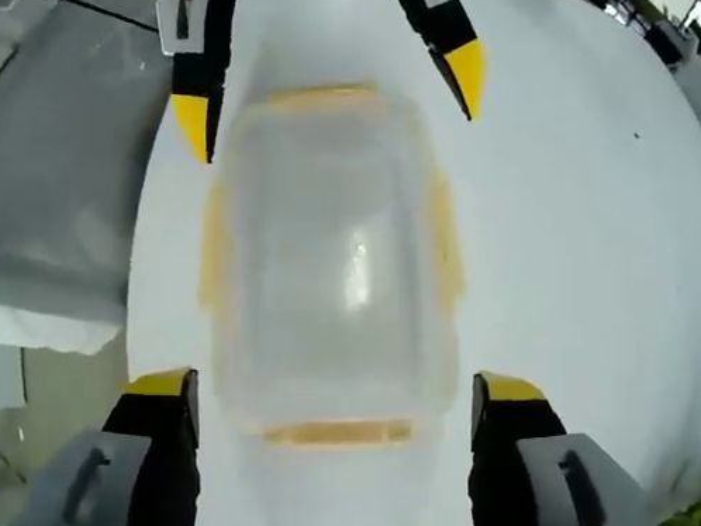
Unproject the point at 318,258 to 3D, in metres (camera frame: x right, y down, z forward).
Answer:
(-0.021, -0.003, 0.197)

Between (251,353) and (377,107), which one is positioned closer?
(251,353)

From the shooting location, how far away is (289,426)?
172 millimetres

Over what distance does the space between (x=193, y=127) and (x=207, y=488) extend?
246 millimetres

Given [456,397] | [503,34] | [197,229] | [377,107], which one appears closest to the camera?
[456,397]

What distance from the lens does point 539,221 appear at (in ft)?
0.671

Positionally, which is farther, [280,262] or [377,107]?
[377,107]

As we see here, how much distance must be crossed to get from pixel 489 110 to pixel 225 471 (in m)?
0.368

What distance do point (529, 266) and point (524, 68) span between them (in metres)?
0.240

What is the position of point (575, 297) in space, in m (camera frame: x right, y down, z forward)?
(0.184, 0.031, 0.192)

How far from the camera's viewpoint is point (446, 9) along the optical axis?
8.6 cm

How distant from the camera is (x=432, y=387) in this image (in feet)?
0.588

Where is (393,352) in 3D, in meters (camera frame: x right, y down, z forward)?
(0.028, 0.057, 0.184)

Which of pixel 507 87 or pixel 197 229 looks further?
pixel 507 87

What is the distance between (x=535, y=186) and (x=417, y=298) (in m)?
0.144

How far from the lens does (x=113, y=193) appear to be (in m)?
0.208

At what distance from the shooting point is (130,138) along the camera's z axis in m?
0.225

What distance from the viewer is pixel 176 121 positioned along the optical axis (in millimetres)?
224

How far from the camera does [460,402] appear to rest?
17.7 cm

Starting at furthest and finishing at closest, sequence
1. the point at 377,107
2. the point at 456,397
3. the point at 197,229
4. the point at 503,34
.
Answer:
1. the point at 503,34
2. the point at 377,107
3. the point at 197,229
4. the point at 456,397

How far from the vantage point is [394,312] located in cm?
19.0

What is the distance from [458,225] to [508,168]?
0.250 ft

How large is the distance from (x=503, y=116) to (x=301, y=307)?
0.242 m
